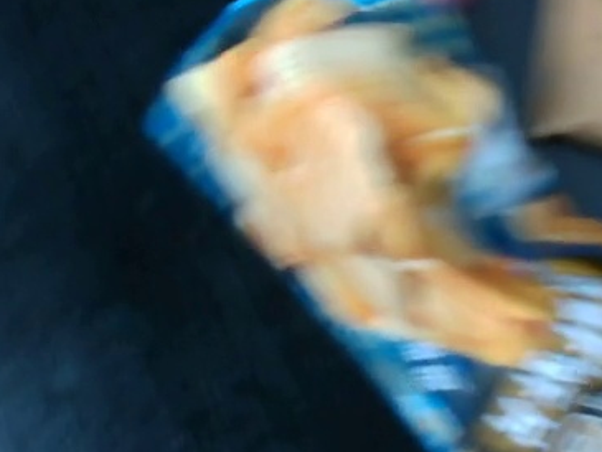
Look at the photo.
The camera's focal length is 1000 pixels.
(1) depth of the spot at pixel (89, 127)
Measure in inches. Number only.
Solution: 15.3
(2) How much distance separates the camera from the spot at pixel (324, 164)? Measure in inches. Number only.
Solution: 14.3
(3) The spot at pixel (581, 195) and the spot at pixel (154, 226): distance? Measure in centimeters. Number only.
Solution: 16.6
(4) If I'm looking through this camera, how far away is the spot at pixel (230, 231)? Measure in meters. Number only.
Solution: 0.385
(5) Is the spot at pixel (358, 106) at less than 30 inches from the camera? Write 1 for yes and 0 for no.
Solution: 1
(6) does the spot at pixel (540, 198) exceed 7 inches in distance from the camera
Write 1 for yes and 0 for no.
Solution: 1
